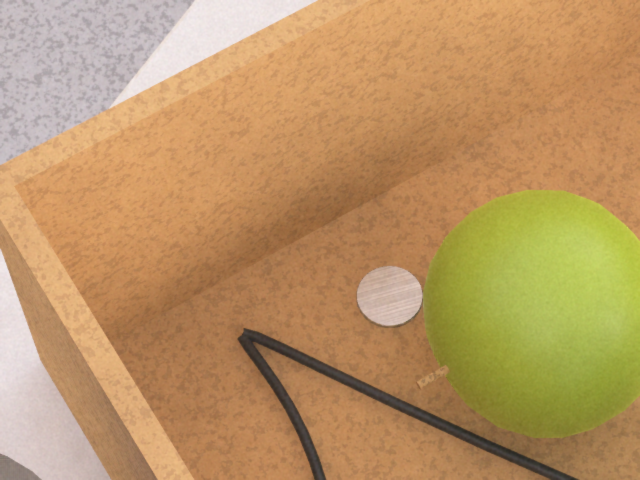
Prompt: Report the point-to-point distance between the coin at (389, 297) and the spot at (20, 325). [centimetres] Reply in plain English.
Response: The straight-line distance between the coin at (389, 297) and the spot at (20, 325) is 11.9 cm.

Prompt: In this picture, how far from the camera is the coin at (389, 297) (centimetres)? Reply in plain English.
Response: The distance from the camera to the coin at (389, 297) is 65.8 cm.

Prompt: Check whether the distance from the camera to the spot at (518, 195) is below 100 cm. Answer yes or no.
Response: Yes

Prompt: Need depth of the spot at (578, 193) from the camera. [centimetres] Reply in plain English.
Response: The spot at (578, 193) lies at roughly 67.5 cm from the camera.

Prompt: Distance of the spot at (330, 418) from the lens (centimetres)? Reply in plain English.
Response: From where the picture was taken, the spot at (330, 418) is about 64.1 cm away.

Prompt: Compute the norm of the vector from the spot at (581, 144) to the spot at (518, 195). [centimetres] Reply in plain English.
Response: In the real scene, the spot at (581, 144) and the spot at (518, 195) are separated by 8.4 cm, point to point.

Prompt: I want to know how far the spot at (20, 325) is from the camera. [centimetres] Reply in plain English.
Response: In camera coordinates, the spot at (20, 325) has a depth of 66.2 cm.

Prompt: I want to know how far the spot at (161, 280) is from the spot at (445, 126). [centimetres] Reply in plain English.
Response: The distance of the spot at (161, 280) from the spot at (445, 126) is about 10.5 cm.

